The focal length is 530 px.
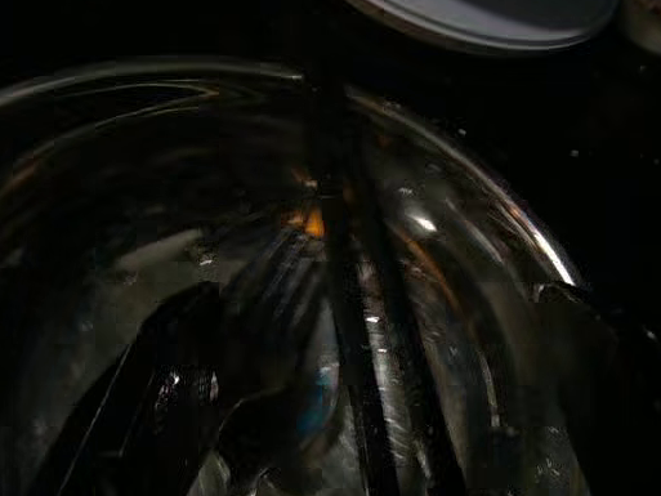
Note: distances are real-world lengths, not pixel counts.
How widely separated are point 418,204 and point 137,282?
84mm

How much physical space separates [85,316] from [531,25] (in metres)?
0.291

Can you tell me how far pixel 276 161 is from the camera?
0.156 meters

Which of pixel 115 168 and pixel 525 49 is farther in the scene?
pixel 525 49

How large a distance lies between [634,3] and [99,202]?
0.358 metres

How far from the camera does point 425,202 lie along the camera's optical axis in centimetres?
15.4

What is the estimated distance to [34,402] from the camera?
0.450 feet

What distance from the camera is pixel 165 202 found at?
0.508 feet

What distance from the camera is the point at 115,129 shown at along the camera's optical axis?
0.139 metres

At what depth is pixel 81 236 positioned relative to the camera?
14.6 centimetres

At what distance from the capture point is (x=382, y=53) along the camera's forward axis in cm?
29.9

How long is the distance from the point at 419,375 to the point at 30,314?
0.339 ft

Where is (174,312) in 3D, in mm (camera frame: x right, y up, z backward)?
(-26, -11, -89)

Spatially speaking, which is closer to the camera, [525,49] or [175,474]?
[175,474]

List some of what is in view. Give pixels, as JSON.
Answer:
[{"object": "glass bowl", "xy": [498, 268]}]

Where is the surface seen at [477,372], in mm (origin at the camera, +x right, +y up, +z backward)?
(41, -34, -146)

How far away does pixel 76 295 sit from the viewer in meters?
0.148

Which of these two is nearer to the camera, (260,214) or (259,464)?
(259,464)
